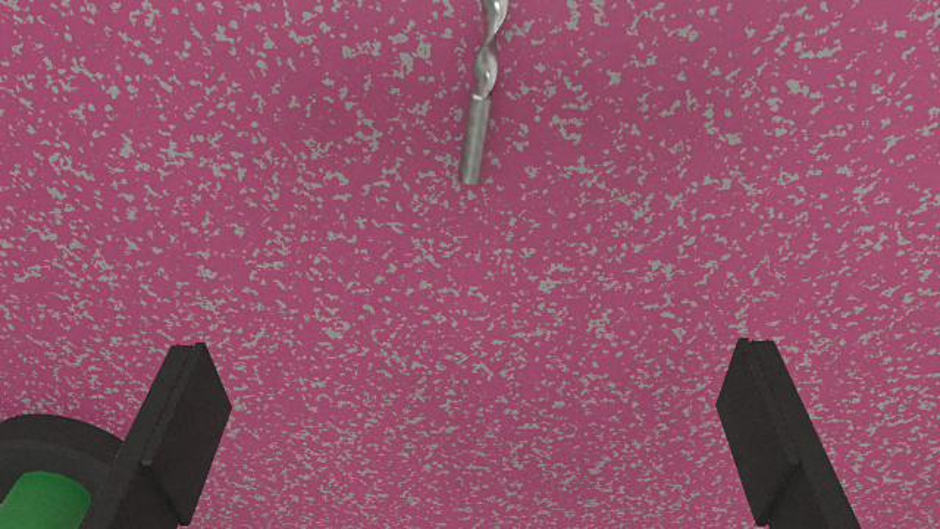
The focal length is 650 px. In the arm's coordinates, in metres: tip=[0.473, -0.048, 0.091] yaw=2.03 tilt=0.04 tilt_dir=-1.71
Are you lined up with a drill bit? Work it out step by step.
Drill bit: pixel (481, 94)
Going straight down, the gripper lands at: (485, 128)
Error right in the picture ≈ -0.001 m
Error up in the picture ≈ 0.013 m
Picture right, in the arm's axes = (cos(yaw), sin(yaw)) = (cos(2.03), sin(2.03)) = (-0.443, 0.896)
Picture up, in the arm's axes = (-sin(yaw), cos(yaw)) = (-0.896, -0.443)
Move = error right · picture right + error up · picture up = -0.001 · (-0.443, 0.896) + 0.013 · (-0.896, -0.443) = (-0.011, -0.007) m
Goal = tip + move = (0.473, -0.048) + (-0.011, -0.007) = (0.462, -0.055) m
Length of the move = √((-0.011)² + (-0.007)²) = 0.013 m
Lined up (within 0.02 m)? 0.013 < 0.02, so yes
